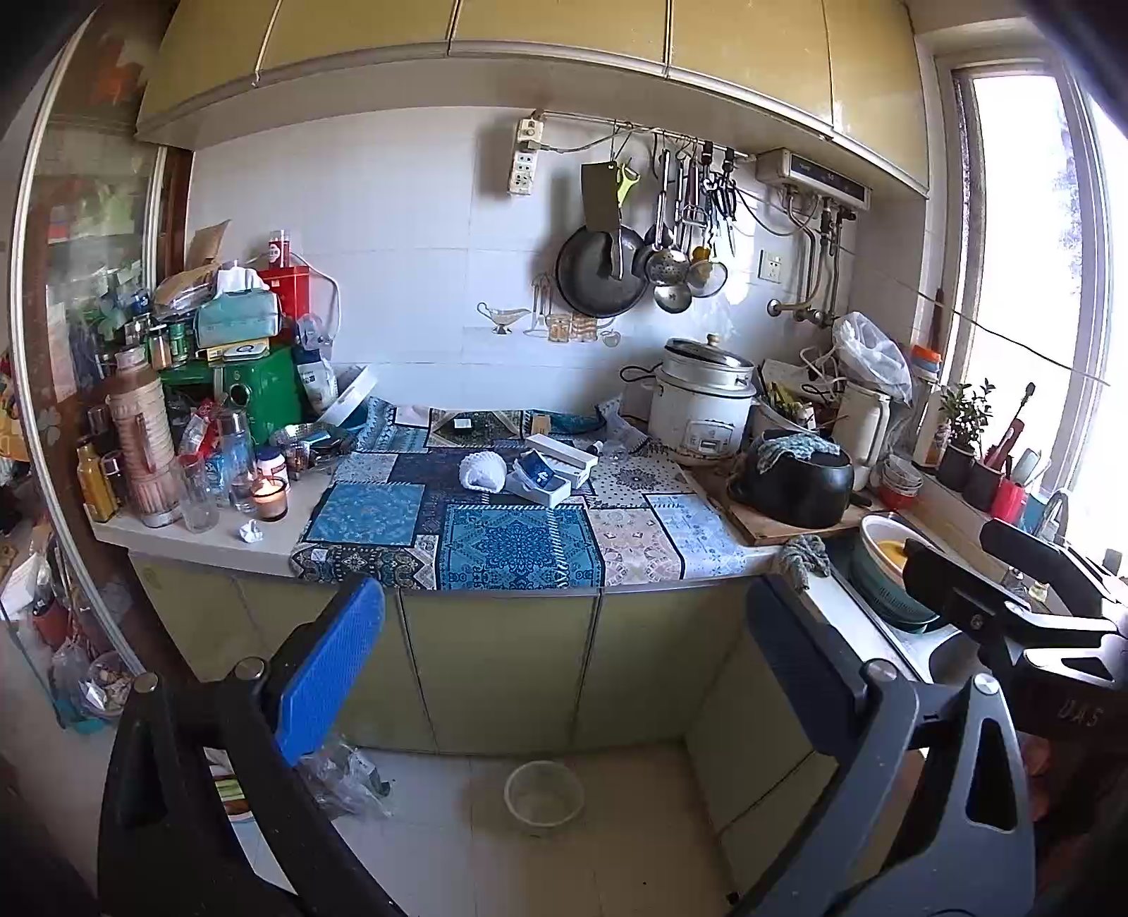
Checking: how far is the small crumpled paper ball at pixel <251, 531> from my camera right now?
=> 56.6 centimetres
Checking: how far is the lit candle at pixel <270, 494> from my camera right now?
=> 61.1 centimetres
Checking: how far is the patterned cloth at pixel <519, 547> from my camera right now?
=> 66.4 centimetres
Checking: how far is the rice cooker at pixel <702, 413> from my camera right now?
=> 91.5 centimetres
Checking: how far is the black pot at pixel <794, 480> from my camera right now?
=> 72.7 centimetres
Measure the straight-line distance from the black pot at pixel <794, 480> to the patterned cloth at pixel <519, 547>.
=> 51.0 centimetres
